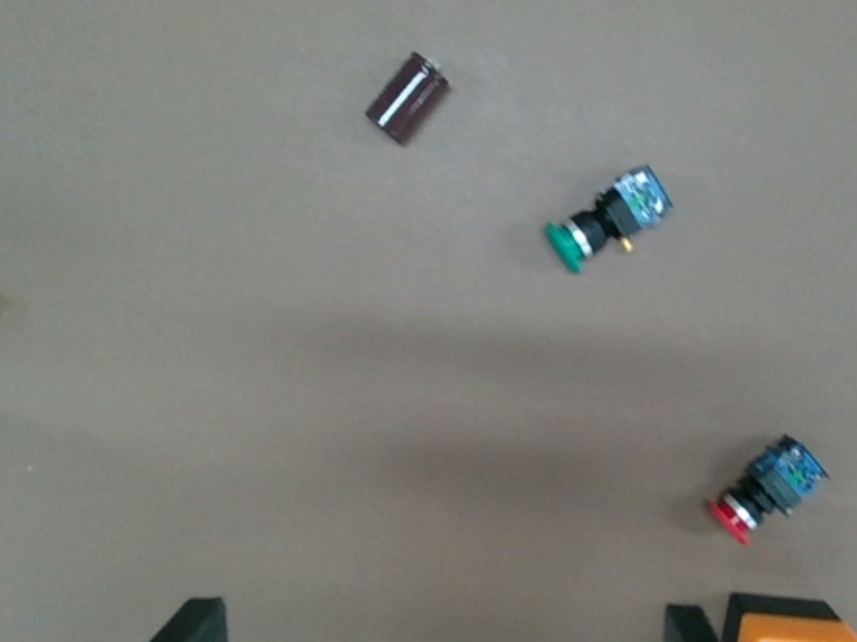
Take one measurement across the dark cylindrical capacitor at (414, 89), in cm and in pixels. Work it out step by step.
Actual span: about 5.0 cm
Opposite edges: (383, 129), (433, 66)
Apparent span = sqrt((433 - 383)^2 + (129 - 66)^2) = 80 px
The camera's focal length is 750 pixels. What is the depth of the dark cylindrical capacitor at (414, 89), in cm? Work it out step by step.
Distance from the camera = focal length * actual span / apparent span = 750 * 5.0 / 80 = 46.9 cm
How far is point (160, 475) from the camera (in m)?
0.54
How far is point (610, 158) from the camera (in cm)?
50.0
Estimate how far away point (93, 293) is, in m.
0.52
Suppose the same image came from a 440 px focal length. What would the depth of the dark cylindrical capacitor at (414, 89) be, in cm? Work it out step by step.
Distance from the camera = focal length * actual span / apparent span = 440 * 5.0 / 80 = 27.5 cm
